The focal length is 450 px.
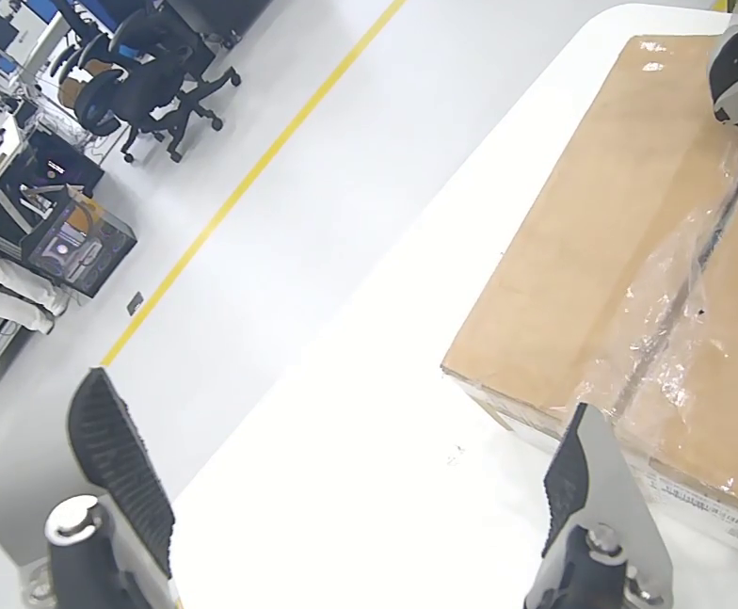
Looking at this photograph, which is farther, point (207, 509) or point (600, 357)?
point (207, 509)

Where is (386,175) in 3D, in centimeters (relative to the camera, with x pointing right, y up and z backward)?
(6.3, 47.5, -178.9)

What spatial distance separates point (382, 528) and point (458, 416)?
0.15 meters

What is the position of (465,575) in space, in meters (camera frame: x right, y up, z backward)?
(0.093, -0.253, -0.390)

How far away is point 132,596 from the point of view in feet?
0.21

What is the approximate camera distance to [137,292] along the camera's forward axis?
2.40m

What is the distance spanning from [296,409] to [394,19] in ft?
7.46

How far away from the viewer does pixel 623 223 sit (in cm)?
31.3

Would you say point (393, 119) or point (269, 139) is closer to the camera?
point (393, 119)

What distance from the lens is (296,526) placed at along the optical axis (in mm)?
502

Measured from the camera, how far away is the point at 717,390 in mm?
234

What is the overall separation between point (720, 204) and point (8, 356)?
3967mm

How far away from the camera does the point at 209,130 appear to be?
287.3 cm

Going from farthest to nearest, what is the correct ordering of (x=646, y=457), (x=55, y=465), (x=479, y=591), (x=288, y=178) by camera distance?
(x=288, y=178) > (x=479, y=591) > (x=646, y=457) > (x=55, y=465)

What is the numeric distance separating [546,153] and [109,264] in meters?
2.78

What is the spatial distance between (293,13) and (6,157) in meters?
1.87

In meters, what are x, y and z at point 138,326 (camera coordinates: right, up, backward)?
(-1.176, -0.102, -2.243)

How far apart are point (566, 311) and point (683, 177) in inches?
4.45

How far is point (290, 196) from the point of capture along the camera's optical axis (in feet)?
6.80

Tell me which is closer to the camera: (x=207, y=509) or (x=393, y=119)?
(x=207, y=509)

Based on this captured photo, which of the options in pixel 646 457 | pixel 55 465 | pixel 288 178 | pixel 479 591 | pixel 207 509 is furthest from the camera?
pixel 288 178

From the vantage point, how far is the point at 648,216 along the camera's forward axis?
30.6 cm

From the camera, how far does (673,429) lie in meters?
0.23
